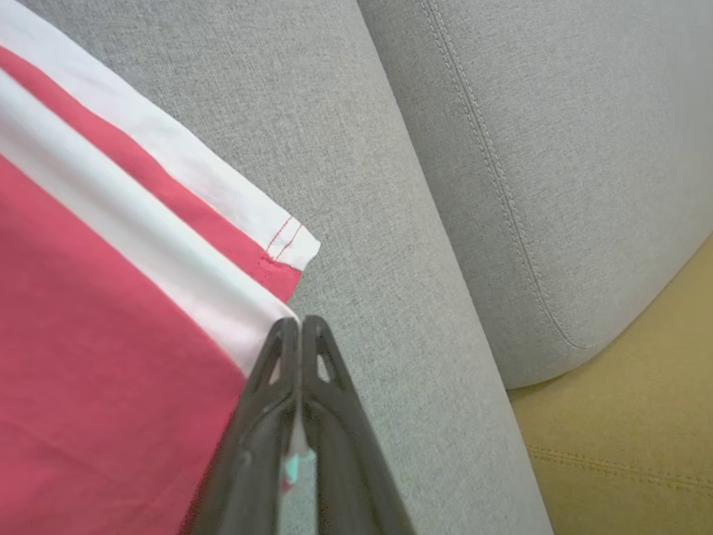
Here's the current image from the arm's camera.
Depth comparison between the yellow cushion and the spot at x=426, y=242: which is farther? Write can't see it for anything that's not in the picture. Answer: The yellow cushion is the more distant one.
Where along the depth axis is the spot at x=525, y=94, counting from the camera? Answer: That's 38.5 centimetres.
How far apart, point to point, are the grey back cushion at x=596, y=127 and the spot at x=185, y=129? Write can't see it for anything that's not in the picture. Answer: They're about 40.0 centimetres apart.
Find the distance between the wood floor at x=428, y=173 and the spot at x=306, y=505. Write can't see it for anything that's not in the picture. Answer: can't see it
